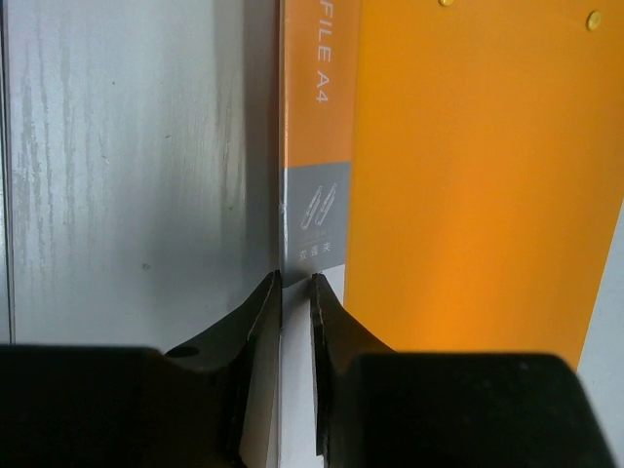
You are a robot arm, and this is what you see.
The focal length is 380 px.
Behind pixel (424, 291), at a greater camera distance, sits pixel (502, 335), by 4.0 centimetres.
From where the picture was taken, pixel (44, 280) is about 12.8 centimetres away.
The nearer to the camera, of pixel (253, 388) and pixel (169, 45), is pixel (253, 388).
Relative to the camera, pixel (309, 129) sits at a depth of 12.8 centimetres.
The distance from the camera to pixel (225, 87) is 13.3 centimetres.
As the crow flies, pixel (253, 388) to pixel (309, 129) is 8.6 centimetres.
